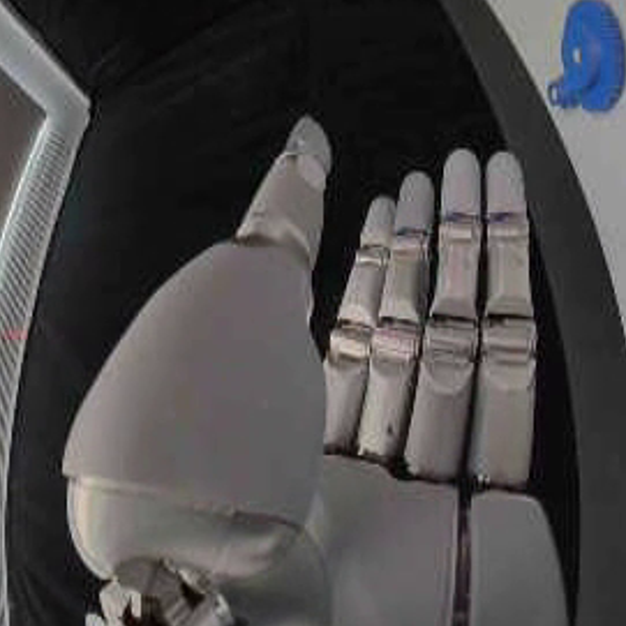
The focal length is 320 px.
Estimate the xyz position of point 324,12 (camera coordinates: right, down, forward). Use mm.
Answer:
(44, -682, 724)

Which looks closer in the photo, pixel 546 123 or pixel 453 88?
pixel 546 123

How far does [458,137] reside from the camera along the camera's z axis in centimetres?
53.5

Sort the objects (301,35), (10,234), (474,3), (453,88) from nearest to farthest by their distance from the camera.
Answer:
(474,3) < (453,88) < (301,35) < (10,234)

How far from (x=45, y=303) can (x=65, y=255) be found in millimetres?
245

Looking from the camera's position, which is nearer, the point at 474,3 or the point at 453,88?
the point at 474,3

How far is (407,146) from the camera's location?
57.9cm

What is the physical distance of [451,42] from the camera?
1.842ft

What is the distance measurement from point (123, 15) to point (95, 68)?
39.3cm

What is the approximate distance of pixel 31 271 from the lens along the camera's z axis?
1.157 m

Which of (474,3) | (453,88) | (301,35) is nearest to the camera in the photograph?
(474,3)

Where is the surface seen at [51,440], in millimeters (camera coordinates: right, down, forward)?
(-1072, 462, 994)

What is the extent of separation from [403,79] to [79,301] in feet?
4.144

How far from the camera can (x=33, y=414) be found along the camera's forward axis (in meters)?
1.080

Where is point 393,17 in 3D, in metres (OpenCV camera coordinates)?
(0.217, -0.590, 0.632)

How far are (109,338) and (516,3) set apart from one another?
3.772 ft

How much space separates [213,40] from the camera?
36.27 inches

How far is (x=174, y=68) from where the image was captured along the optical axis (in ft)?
3.295

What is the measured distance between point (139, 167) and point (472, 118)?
1064 millimetres

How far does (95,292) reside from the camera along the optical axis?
0.976 m

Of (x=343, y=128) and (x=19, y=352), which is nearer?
(x=343, y=128)

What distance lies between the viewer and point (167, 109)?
96.4cm

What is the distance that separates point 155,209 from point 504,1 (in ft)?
3.195
